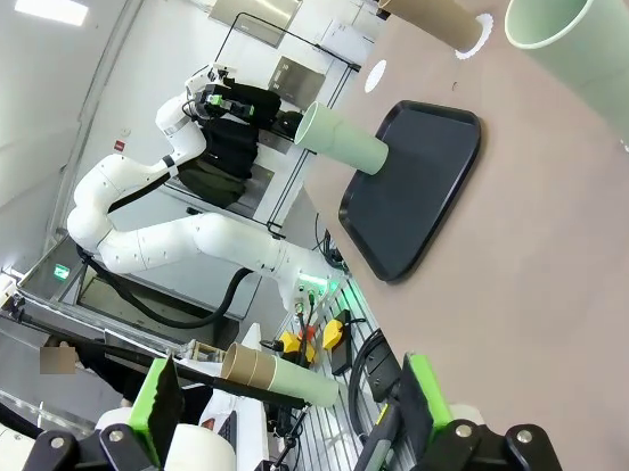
Can u tell how long the mint cup at pixel 326,133 is
Tell me briefly.
Answer:
A ruler laid along the mint cup at pixel 326,133 would read about 171 mm.
will need to grip the mint cup at pixel 326,133, how wide is it
Tell me briefly.
Answer:
The width of the mint cup at pixel 326,133 is 70 mm.
